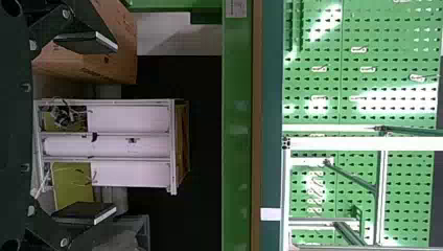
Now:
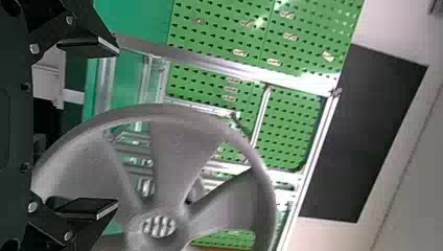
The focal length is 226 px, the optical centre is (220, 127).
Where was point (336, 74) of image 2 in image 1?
[434, 94]
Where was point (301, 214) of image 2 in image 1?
out of view
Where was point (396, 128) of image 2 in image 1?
out of view
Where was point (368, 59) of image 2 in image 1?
out of view
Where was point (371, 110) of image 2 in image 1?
out of view
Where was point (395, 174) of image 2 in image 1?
out of view
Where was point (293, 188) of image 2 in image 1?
out of view
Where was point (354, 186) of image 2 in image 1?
out of view
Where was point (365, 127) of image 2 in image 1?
out of view
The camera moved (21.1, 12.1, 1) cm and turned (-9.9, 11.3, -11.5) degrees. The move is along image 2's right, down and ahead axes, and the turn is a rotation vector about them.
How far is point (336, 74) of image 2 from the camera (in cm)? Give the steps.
Match in image 1: (434, 94)
Lens distortion: small
Corrected for the turn = (434, 94) rotated by (9.9, -11.3, 11.5) degrees = (371, 95)
Parallax in x = 371 − 336 = 35 px
Pixels from centre = 371 − 220 = 151 px
Depth = (focal length × move right − pixels from centre × move ahead) ÷ parallax = (226 × 21.1 − 151 × 1) ÷ 35 = (4768.6 − 151) ÷ 35 = 4617.6 ÷ 35 = 131.9 cm
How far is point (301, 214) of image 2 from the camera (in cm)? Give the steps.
Match in image 1: out of view, so can't triangulate
Depth by eye ≈ 161.4 cm
